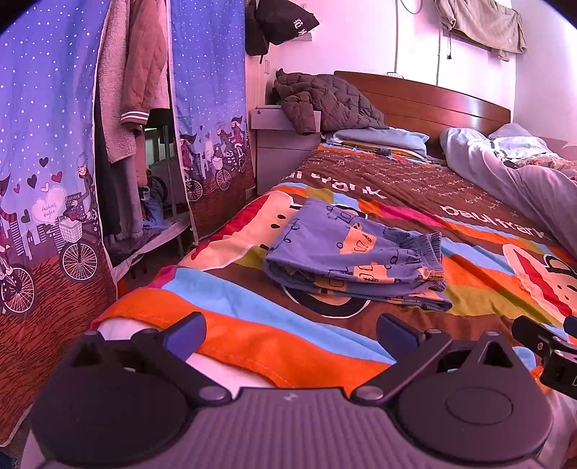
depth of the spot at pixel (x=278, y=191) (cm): 58.8
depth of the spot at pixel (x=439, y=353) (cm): 7.5
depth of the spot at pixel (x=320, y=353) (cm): 16.7
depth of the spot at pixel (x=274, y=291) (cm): 28.3
